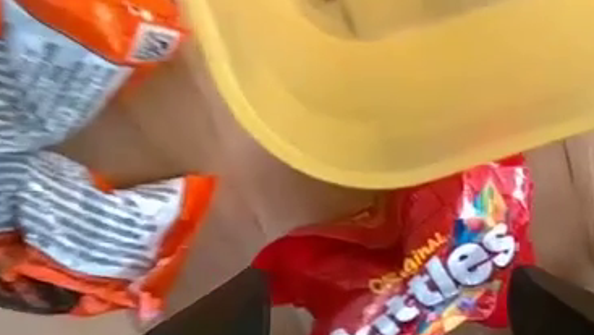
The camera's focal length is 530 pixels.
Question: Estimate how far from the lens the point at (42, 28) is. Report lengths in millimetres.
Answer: around 95 mm

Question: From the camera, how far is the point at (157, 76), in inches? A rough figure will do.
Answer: around 5 in

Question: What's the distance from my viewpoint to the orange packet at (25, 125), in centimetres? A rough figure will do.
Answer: around 11 cm

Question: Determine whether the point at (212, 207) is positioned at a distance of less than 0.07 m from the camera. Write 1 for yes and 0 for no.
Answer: 0

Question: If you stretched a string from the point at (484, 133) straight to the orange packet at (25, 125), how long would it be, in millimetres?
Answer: around 91 mm

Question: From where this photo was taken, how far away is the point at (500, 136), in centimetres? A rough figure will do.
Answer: around 6 cm

